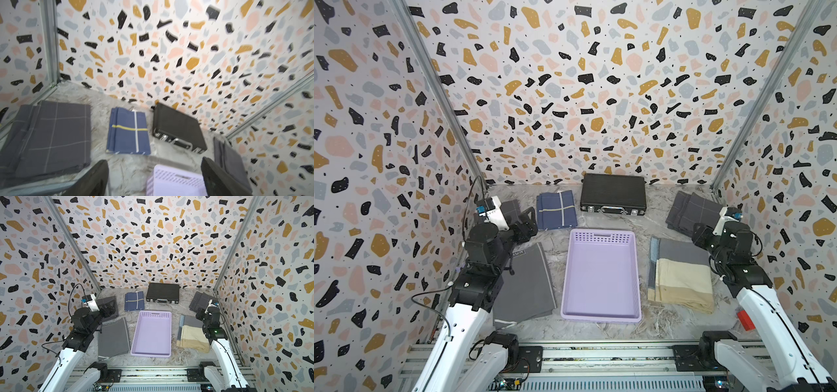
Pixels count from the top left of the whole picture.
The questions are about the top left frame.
Input: depth from camera for the navy folded cloth at (129, 132)
Measure in metres.
Output: 0.467m
Input: Estimate how far the navy folded cloth at (129, 132) sits to the left or right of the gripper tips. Measure in metres.
Output: left 0.112m
